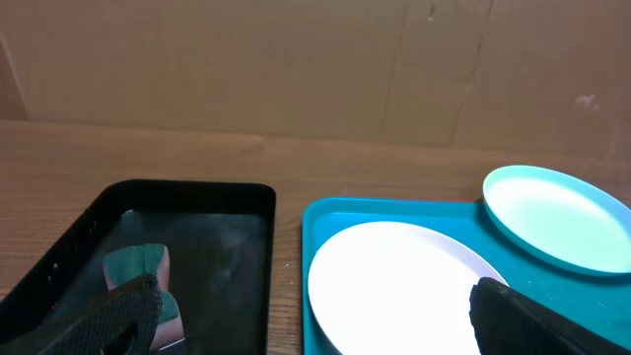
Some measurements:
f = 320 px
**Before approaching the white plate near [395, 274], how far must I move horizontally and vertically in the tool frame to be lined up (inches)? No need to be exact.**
Go 3 in to the right and 6 in down.

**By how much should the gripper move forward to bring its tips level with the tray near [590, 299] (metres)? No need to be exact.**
0.16 m ahead.

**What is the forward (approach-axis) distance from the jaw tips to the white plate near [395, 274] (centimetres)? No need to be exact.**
Close to 17 cm.

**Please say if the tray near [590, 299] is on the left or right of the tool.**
That's right.

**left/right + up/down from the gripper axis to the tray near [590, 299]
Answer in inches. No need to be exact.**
Aligning the claw with the tray near [590, 299] in the end effector's frame takes 11 in to the right and 7 in down.

